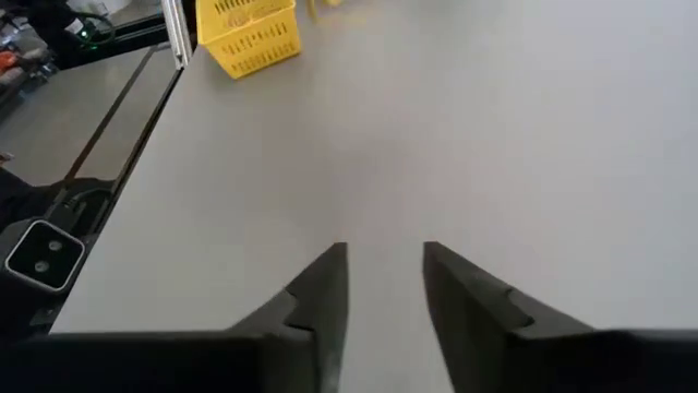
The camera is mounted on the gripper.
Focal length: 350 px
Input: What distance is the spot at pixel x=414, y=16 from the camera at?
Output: Estimated at 40 centimeters.
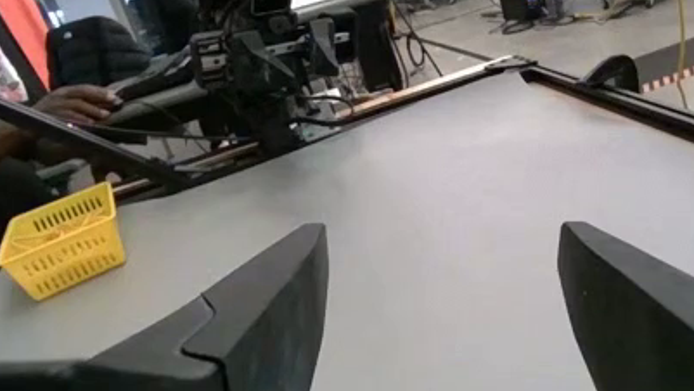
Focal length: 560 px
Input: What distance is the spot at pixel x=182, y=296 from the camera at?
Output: Estimated at 51 centimeters.
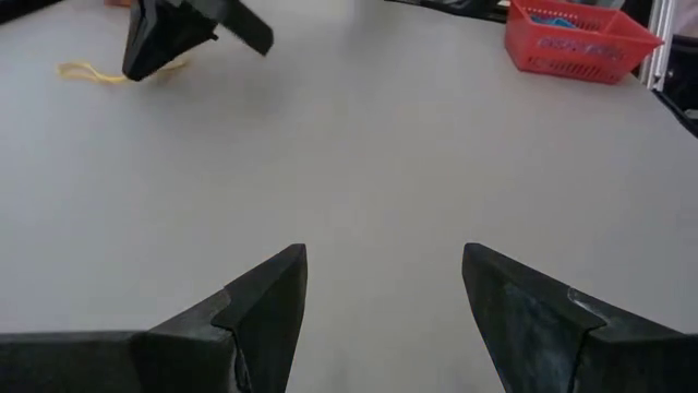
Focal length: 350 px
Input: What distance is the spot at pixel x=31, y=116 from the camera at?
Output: Estimated at 26 centimeters.
